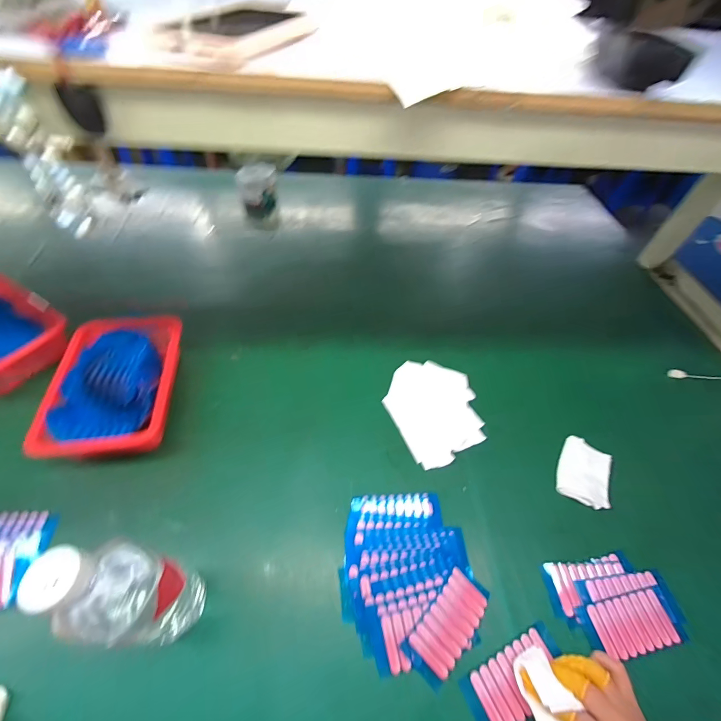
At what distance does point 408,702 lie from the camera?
349mm

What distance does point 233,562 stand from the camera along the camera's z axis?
1.374 feet

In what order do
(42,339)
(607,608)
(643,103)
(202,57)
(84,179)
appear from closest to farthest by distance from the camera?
(202,57), (643,103), (607,608), (42,339), (84,179)

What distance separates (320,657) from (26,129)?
538 mm

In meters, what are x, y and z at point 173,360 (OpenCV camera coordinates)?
(-0.287, 0.000, 0.525)

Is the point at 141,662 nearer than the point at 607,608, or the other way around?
the point at 141,662

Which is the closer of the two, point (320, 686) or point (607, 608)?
point (320, 686)

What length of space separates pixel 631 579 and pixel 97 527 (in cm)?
65.5

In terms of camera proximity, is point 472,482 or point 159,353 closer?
point 472,482

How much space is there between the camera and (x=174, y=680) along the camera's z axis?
0.356 m

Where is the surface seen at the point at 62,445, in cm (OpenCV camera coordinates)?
(-38.0, 10.9, 43.8)

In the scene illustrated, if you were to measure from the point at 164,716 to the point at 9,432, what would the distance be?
518 millimetres

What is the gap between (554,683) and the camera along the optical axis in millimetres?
329

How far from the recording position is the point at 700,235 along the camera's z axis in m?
1.033

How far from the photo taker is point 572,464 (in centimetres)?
50.4

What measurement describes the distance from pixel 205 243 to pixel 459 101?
2.295 ft

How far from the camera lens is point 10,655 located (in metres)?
0.349

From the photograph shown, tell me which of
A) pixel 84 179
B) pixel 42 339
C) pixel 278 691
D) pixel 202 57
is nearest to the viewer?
pixel 202 57

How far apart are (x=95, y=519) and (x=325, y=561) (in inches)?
11.40

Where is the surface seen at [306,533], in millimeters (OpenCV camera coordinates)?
(-69, 222, 440)

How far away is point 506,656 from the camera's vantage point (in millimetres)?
371

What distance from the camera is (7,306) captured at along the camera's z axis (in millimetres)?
578

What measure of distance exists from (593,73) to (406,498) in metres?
0.495
